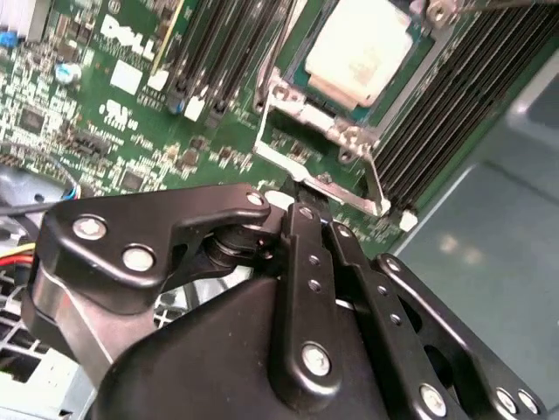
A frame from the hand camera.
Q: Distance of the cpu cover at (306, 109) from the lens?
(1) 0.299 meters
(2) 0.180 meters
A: 2
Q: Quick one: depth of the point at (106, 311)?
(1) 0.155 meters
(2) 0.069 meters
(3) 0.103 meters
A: 2
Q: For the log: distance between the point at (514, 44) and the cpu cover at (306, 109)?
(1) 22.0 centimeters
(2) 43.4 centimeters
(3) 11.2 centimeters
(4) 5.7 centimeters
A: 3
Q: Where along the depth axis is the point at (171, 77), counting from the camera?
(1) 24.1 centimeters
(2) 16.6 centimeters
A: 2
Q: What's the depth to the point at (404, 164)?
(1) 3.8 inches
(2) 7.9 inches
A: 2
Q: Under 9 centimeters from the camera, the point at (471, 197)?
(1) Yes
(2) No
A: 2
